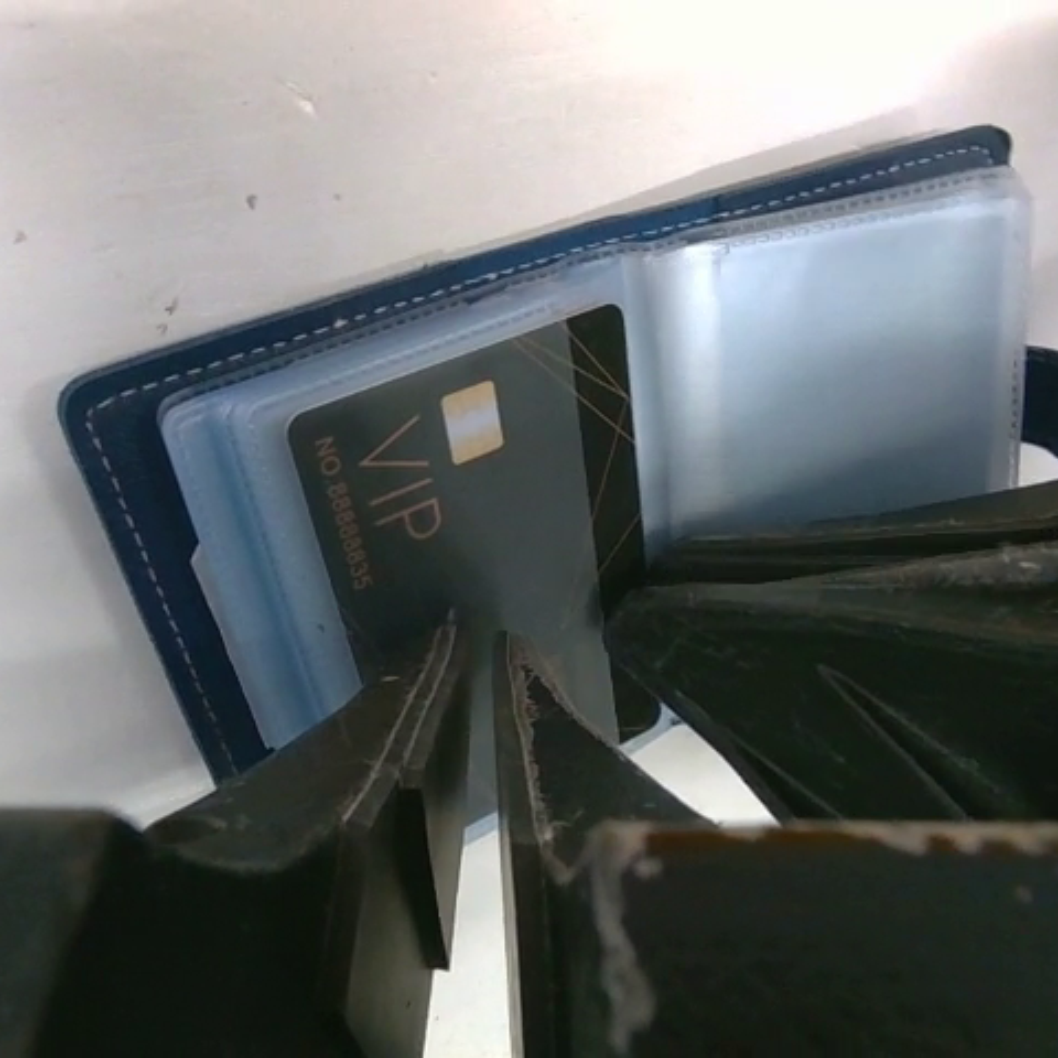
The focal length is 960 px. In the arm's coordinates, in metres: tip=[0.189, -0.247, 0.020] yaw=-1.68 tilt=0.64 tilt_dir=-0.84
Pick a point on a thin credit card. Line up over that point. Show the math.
Thin credit card: at (461, 463)
Where the gripper would land: (440, 606)
Offset right in the image ≈ -0.001 m
Offset up in the image ≈ 0.029 m
Image right, in the arm's axes = (cos(yaw), sin(yaw)) = (cos(-1.68), sin(-1.68)) = (-0.109, -0.994)
Image up, in the arm's axes = (-sin(yaw), cos(yaw)) = (0.994, -0.109)
Move = offset right × image right + offset up × image up = -0.001 × (-0.109, -0.994) + 0.029 × (0.994, -0.109) = (0.029, -0.002) m
Target = tip + move = (0.189, -0.247) + (0.029, -0.002) = (0.218, -0.249) m
Length of the move = √(0.029² + (-0.002)²) = 0.029 m
Lined up already (within 0.02 m)? 0.029 ≥ 0.02, so no
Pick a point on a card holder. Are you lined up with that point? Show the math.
Card holder: at (708, 265)
Where the gripper would land: (440, 606)
Offset right in the image ≈ 0.042 m
Offset up in the image ≈ 0.054 m
Image right, in the arm's axes = (cos(yaw), sin(yaw)) = (cos(-1.68), sin(-1.68)) = (-0.109, -0.994)
Image up, in the arm's axes = (-sin(yaw), cos(yaw)) = (0.994, -0.109)
Move = offset right × image right + offset up × image up = 0.042 × (-0.109, -0.994) + 0.054 × (0.994, -0.109) = (0.049, -0.048) m
Target = tip + move = (0.189, -0.247) + (0.049, -0.048) = (0.238, -0.295) m
Length of the move = √(0.049² + (-0.048)²) = 0.069 m
Lined up (within 0.02 m)? 0.069 ≥ 0.02, so no
